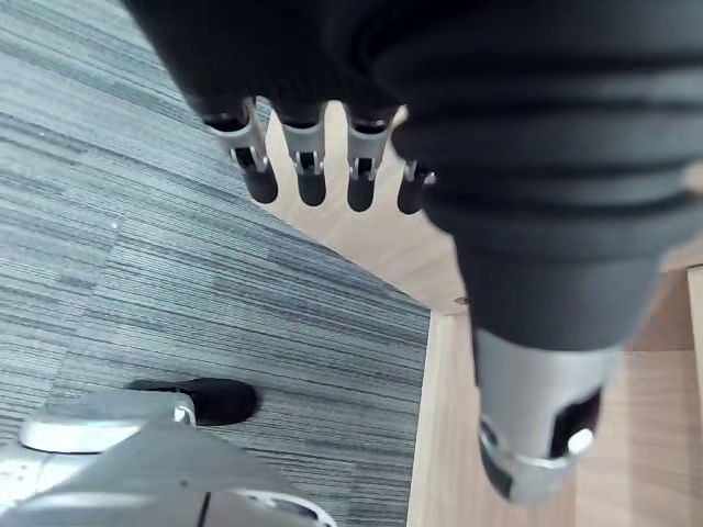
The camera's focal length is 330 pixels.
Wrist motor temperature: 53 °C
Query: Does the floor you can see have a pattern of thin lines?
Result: Yes, the floor has a pattern of thin lines.
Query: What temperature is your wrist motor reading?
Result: My wrist motor is reading 53 °C.
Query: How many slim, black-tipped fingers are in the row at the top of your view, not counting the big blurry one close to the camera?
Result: There are four slim fingers in the row.
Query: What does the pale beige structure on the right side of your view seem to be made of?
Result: Light-coloured wood
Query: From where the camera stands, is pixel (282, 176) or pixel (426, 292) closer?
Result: Pixel (282, 176)
